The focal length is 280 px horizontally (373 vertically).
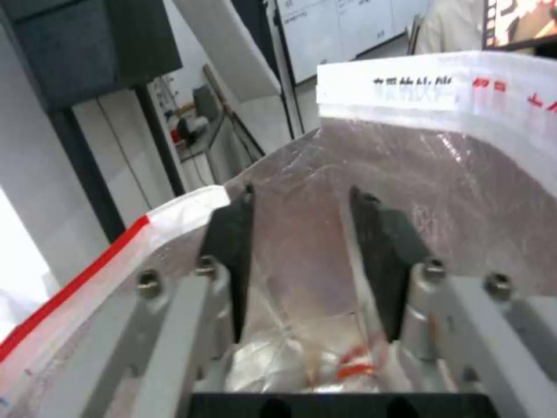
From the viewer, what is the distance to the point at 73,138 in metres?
0.715

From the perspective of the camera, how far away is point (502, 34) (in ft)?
2.905

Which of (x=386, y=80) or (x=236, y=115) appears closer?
(x=386, y=80)

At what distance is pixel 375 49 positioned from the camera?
2.744 metres

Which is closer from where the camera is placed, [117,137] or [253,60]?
[117,137]

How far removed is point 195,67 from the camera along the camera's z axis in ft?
8.844

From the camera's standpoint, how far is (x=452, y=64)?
0.531 feet

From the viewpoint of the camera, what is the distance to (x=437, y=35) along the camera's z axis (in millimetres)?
1556

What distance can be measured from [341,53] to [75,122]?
2.477 metres

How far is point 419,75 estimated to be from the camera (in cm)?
17.2

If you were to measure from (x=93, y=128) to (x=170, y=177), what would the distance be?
439 millimetres

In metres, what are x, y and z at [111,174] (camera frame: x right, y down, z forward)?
(-0.579, -0.088, 0.963)

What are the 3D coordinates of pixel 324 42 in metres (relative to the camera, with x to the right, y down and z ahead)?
(0.422, -1.186, 2.665)

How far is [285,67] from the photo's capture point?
2660mm

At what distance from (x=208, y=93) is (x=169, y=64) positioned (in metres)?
1.335

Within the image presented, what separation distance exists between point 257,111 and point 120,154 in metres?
2.075

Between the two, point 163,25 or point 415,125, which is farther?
point 163,25
